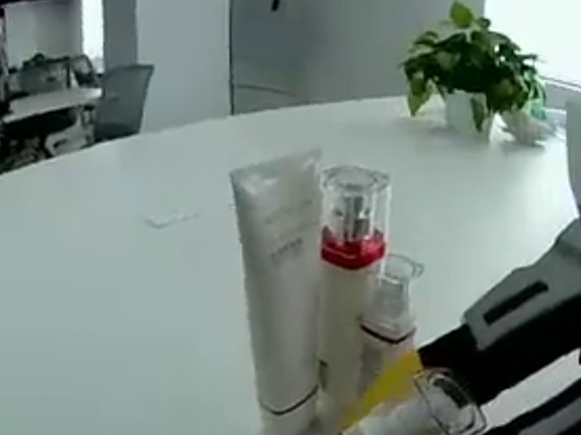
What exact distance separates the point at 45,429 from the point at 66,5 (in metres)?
5.735

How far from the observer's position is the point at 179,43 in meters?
2.844

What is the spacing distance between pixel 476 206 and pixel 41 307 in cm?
62.3

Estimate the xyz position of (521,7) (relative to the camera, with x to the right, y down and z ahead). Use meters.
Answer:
(1.289, -1.270, 2.121)

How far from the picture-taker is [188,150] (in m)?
0.966

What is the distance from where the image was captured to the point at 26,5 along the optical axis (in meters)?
4.194

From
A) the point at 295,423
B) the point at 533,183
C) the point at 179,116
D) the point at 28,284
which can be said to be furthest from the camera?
the point at 179,116

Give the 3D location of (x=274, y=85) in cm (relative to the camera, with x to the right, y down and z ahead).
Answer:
(-14.4, -115.1, 373.5)

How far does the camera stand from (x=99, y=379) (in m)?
0.321

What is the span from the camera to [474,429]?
0.121 m

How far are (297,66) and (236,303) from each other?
335.0 centimetres

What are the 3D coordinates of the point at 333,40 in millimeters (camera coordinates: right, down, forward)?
(306, -1345, 3171)

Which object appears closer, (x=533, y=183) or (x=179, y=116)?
(x=533, y=183)

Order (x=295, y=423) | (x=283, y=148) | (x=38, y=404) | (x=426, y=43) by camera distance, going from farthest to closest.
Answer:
(x=426, y=43), (x=283, y=148), (x=38, y=404), (x=295, y=423)

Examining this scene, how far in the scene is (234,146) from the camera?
3.233 ft

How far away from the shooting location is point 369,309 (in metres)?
0.252

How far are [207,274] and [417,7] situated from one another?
2739 mm

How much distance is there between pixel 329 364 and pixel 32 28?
223.41 inches

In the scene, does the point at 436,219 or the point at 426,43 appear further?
the point at 426,43

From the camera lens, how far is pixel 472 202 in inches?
26.89

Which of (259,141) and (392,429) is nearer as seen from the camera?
(392,429)

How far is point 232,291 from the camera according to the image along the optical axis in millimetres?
444

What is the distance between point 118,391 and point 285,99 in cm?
355.5
